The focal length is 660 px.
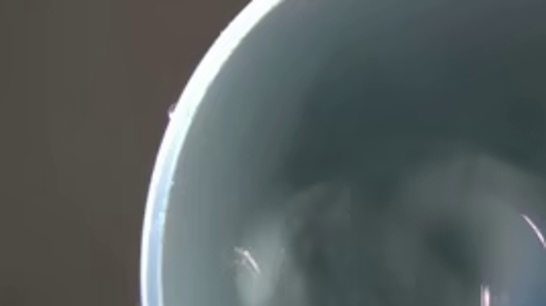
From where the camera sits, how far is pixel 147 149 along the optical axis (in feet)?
1.05

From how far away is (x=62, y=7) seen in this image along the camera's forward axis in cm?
31.9

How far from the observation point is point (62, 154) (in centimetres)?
30.1

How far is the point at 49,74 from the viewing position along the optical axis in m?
0.31
